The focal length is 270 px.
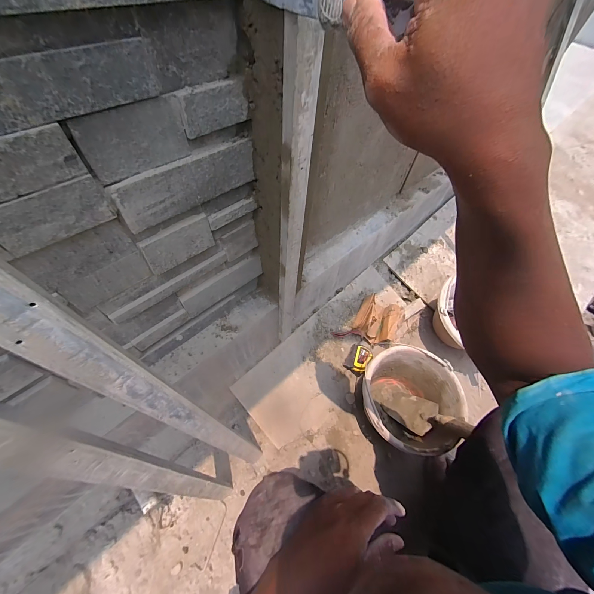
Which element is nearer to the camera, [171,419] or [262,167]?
[171,419]

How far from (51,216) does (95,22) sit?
0.161 metres

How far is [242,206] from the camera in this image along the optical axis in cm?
41.3

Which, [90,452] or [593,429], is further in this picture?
[90,452]

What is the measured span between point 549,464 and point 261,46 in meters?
0.436

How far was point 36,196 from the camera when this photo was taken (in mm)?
234

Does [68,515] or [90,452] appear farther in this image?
[68,515]

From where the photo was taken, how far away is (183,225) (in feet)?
1.191

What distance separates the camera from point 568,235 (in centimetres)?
102.0

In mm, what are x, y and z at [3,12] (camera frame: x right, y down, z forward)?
(-182, -176, 165)

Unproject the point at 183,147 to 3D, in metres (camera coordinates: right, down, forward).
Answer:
(-0.129, -0.169, 0.303)

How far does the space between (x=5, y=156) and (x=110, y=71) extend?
0.107 meters

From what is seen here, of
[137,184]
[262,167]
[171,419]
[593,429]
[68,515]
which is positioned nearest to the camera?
[593,429]

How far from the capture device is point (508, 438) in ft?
0.774

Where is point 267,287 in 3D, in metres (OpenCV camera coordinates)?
(-0.066, -0.021, 0.600)

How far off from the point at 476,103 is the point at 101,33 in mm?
270

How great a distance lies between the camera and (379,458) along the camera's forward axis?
685 millimetres

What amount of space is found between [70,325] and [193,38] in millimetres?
276

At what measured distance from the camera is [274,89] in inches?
10.82

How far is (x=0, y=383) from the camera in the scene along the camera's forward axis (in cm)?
32.8

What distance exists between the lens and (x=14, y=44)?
0.179m

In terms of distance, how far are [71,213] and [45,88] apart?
10.1 cm

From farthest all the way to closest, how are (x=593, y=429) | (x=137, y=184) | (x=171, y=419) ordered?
(x=171, y=419)
(x=137, y=184)
(x=593, y=429)
